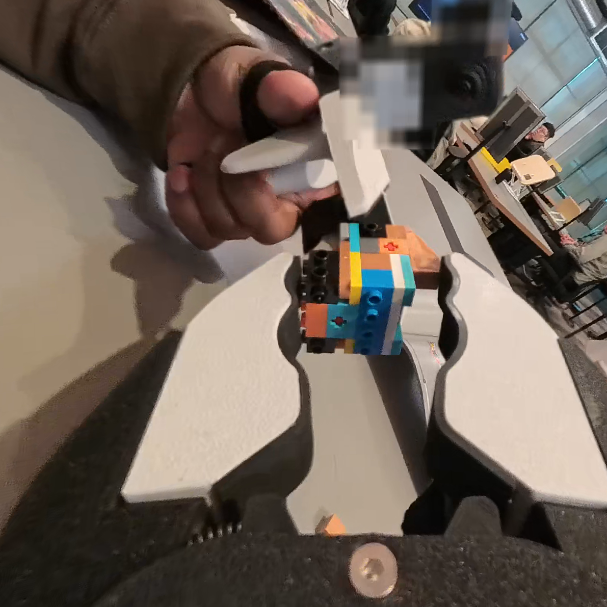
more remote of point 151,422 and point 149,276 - point 149,276
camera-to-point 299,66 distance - 44 cm
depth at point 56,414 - 17 cm
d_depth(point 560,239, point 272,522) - 383 cm
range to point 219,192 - 22 cm
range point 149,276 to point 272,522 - 19 cm
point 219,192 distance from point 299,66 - 30 cm
